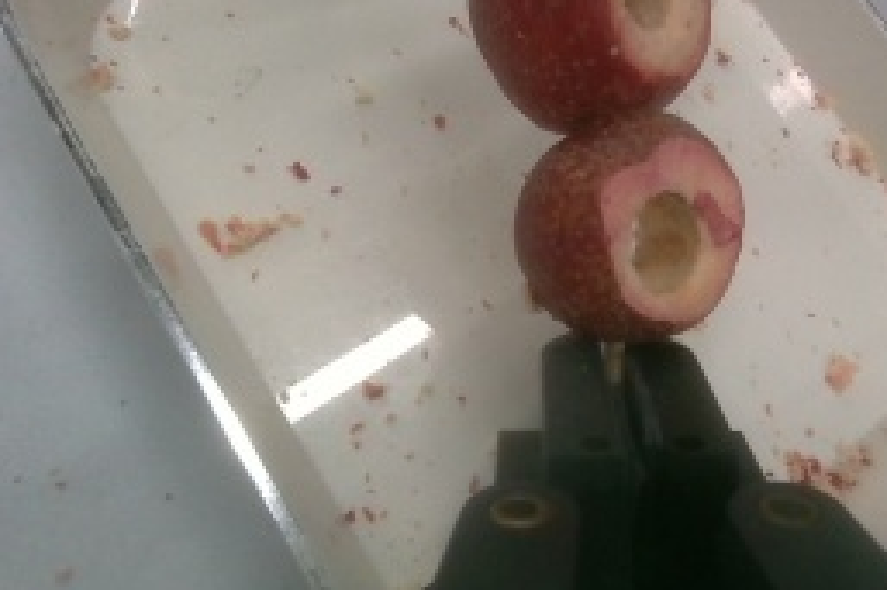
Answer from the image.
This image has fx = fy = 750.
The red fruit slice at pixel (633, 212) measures 2.3 cm across.
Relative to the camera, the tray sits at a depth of 12.0 cm.
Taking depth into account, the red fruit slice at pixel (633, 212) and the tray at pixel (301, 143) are 7.0 cm apart.
